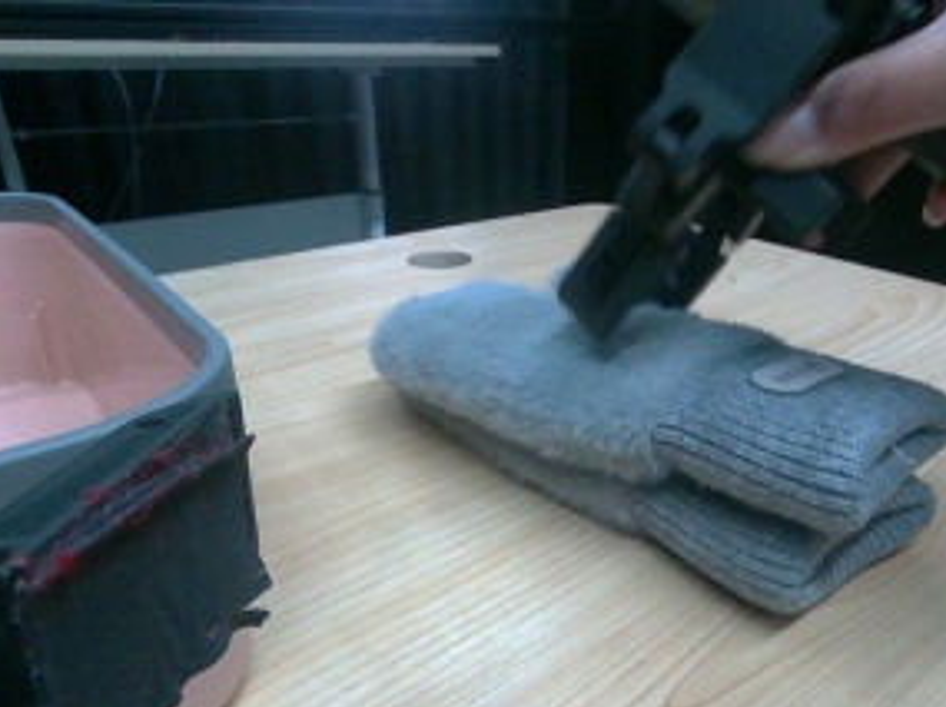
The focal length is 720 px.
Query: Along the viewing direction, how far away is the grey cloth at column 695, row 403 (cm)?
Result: 21.2 cm or so.
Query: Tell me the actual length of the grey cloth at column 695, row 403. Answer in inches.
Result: It's about 7.9 in long.
